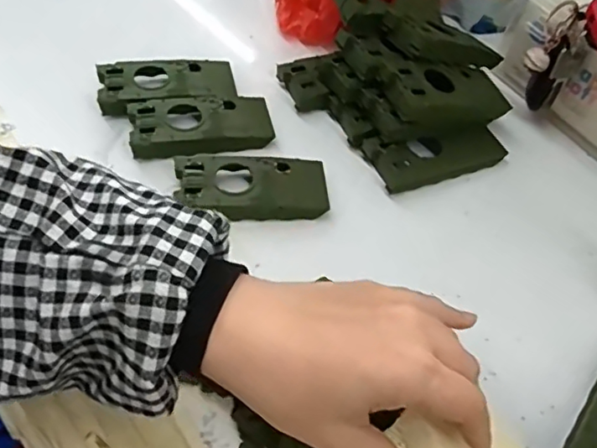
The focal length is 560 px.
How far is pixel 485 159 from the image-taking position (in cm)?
42.8

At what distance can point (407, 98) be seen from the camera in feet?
1.264

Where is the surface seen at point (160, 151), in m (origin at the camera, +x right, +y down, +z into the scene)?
(-0.099, -0.052, 0.403)

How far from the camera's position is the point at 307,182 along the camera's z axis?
0.393 metres

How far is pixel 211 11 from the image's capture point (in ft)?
2.470

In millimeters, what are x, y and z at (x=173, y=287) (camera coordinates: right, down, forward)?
(-47, 24, 214)

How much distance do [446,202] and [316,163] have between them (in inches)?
3.90

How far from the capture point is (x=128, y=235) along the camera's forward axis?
0.230 m

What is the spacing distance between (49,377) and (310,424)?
4.31 inches

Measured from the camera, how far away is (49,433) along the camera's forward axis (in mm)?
297

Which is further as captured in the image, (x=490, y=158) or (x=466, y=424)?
(x=490, y=158)

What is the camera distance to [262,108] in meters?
0.440

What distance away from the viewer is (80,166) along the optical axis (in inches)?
10.24

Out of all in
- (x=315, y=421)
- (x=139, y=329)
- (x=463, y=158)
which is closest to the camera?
(x=139, y=329)

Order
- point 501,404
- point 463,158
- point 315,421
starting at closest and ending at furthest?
point 315,421
point 501,404
point 463,158

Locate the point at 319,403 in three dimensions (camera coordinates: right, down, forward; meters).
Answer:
(0.008, 0.074, 0.231)

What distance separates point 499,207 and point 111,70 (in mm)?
314

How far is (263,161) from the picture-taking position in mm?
395

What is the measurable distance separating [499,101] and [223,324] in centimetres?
32.4

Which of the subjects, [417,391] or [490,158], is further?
[490,158]

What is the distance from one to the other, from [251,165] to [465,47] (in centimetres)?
18.7

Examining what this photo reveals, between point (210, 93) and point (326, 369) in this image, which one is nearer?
point (326, 369)

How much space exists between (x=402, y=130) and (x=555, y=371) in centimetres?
18.6
